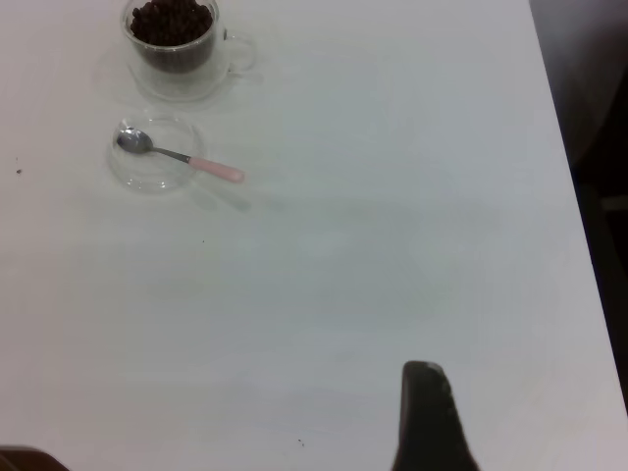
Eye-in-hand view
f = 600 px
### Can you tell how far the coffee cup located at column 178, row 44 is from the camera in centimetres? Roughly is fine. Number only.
56

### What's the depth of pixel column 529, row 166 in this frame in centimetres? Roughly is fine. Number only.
57

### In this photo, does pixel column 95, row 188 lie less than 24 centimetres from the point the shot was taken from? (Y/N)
N

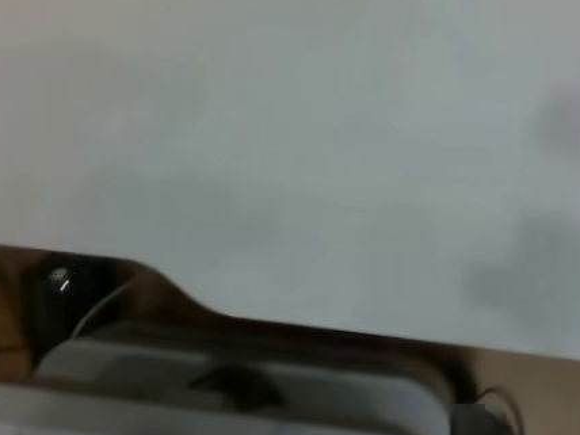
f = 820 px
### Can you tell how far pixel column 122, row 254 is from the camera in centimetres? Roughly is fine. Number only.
46

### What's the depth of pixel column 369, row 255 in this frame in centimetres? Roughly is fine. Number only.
43

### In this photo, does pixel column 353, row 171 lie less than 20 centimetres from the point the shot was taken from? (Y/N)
N

